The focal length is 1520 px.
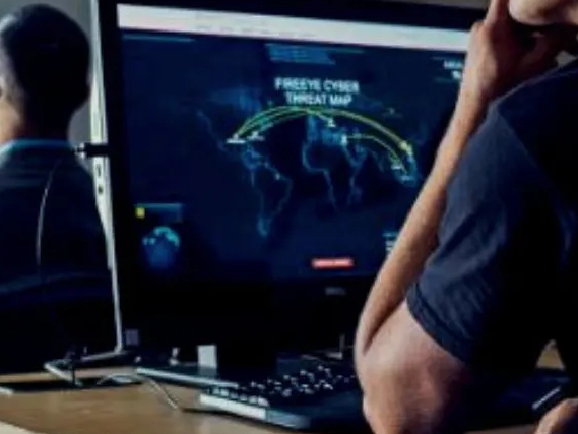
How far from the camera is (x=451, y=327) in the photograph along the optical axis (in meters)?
1.09

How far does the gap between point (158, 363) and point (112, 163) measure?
1.08 feet

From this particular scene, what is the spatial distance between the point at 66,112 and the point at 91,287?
41 cm

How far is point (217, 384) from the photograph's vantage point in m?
1.49

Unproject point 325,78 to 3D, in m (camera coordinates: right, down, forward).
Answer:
(0.04, -0.16, 1.71)

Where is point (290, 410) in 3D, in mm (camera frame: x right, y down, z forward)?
(2, 169, 1348)

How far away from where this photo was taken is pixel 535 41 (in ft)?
4.50

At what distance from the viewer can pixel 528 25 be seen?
53.3 inches

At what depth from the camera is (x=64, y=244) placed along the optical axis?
2.22 metres

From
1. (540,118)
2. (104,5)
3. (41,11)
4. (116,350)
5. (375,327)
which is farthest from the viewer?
(41,11)

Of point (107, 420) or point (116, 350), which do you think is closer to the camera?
point (107, 420)

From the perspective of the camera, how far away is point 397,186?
1757mm

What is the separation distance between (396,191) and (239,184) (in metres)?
0.21

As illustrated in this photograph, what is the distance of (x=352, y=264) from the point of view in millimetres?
1703

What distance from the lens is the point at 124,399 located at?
1556 millimetres

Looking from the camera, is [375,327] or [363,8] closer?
[375,327]

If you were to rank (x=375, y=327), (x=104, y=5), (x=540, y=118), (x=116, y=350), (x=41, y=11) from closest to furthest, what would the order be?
(x=540, y=118), (x=375, y=327), (x=104, y=5), (x=116, y=350), (x=41, y=11)

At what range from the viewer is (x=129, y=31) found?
5.27 ft

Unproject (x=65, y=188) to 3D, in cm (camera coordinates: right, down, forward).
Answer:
(-33, -4, 228)

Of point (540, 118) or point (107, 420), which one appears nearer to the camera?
point (540, 118)

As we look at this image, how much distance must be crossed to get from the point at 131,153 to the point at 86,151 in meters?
0.05

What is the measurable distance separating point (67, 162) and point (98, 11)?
740 millimetres

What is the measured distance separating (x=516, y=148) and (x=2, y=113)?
1.44 metres
